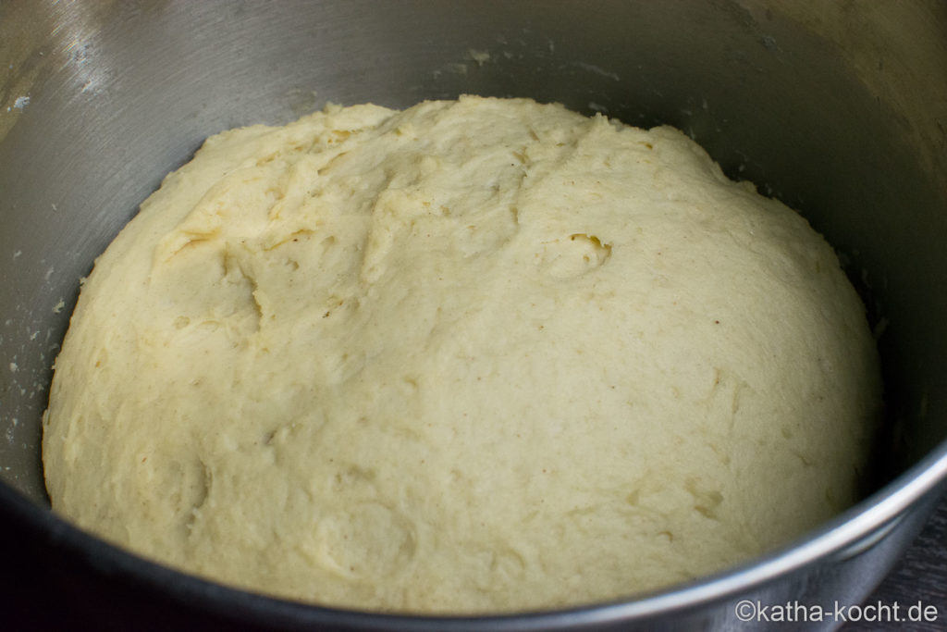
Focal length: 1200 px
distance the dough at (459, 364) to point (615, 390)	4 cm.
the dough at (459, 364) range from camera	28 cm.
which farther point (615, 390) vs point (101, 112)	Point (101, 112).
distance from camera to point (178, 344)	31 cm.
